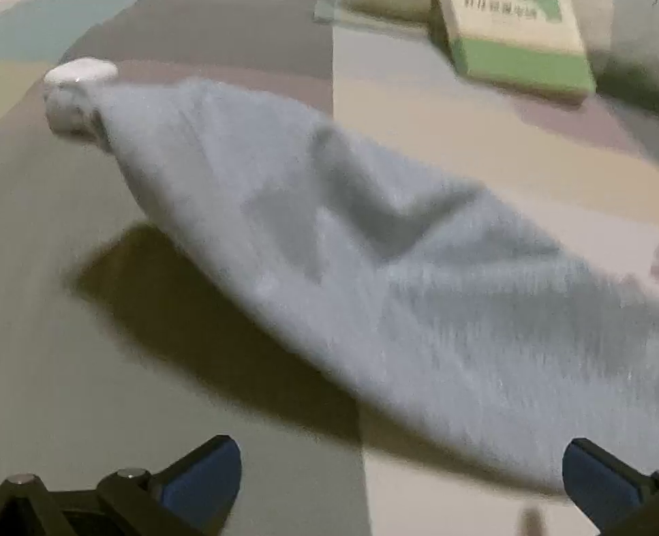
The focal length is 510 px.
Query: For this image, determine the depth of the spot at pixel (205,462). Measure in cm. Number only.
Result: 11.5
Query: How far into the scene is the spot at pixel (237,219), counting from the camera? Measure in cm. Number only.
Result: 14.8
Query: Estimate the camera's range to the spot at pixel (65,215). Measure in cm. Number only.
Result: 22.6
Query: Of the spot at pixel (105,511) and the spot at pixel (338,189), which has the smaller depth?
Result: spot at pixel (105,511)
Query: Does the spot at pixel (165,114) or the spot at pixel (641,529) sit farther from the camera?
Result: spot at pixel (165,114)
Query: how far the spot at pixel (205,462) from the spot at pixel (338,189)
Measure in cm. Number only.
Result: 11.2
